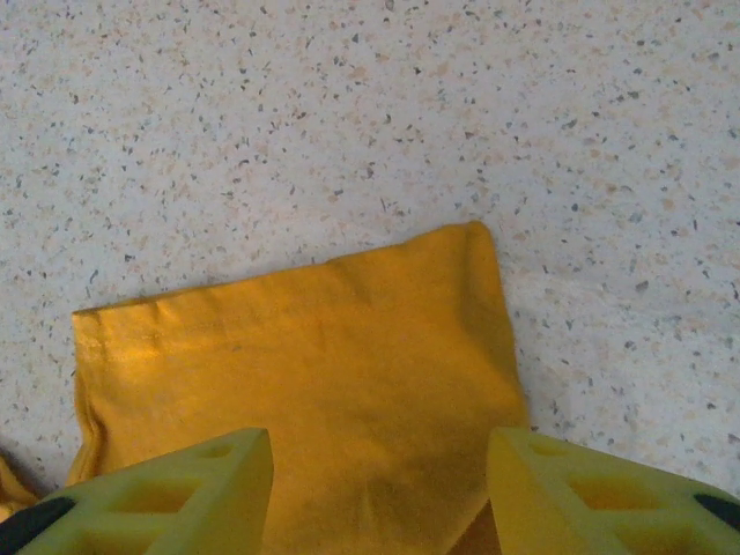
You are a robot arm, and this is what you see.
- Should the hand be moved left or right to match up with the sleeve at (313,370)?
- Left, no doubt.
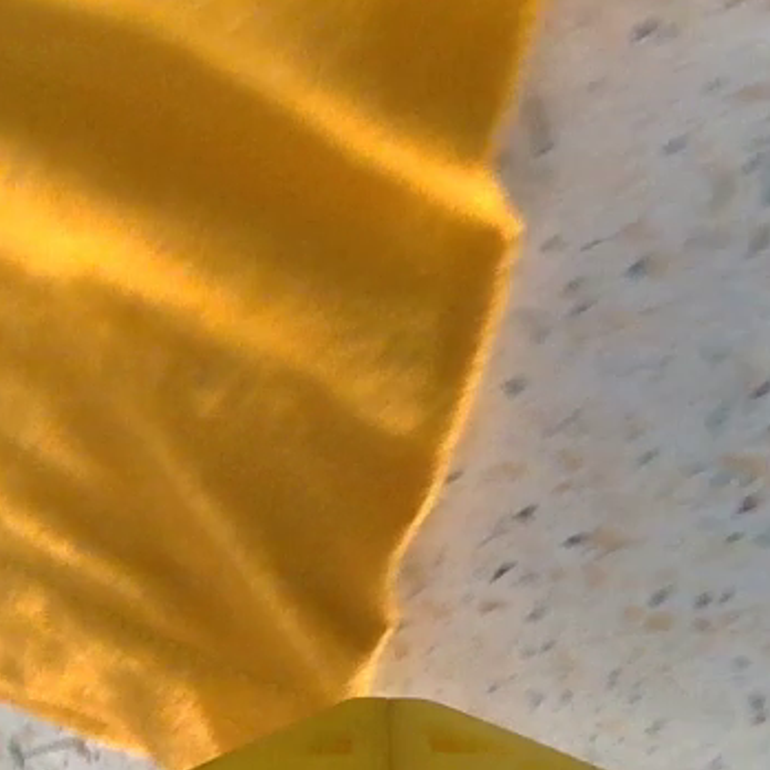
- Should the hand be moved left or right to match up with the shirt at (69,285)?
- Left, no doubt.
